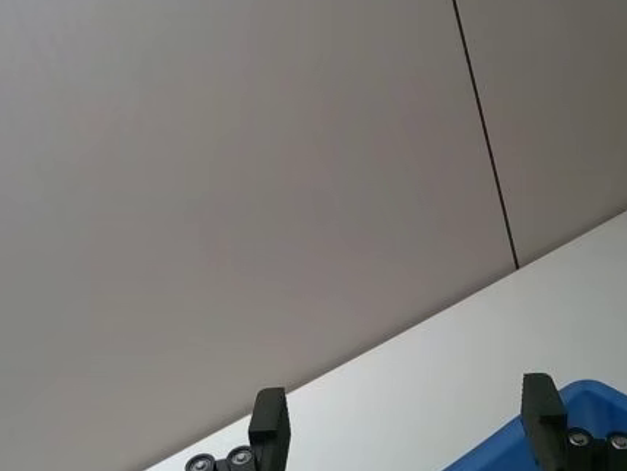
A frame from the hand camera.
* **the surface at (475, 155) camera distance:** 23.6 inches
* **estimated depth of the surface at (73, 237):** 18.8 inches
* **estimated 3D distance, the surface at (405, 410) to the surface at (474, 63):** 13.7 inches
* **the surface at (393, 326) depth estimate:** 23.8 inches
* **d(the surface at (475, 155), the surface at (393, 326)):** 7.9 inches
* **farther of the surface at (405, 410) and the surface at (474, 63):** the surface at (474, 63)
